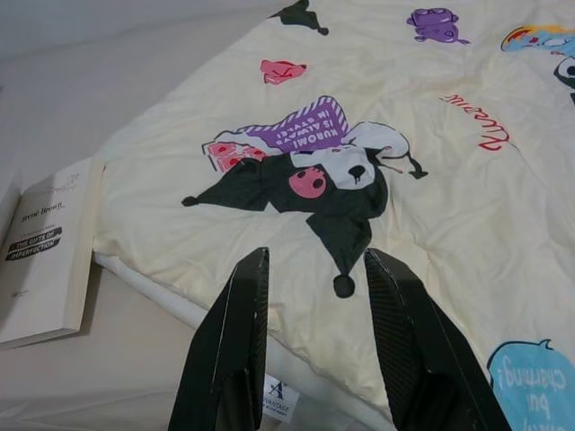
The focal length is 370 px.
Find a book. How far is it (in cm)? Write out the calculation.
Pixel: (49, 252)
Edges: (35, 342), (55, 173)
Apparent size = sqrt((55 - 35)**2 + (342 - 173)**2) = 170 px
Actual size ~ 19.5 cm
Depth = focal length * actual size / apparent size = 370 * 19.5 / 170 = 42.4 cm
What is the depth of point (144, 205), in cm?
38.5
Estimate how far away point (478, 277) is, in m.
0.33
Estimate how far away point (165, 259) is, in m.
0.35
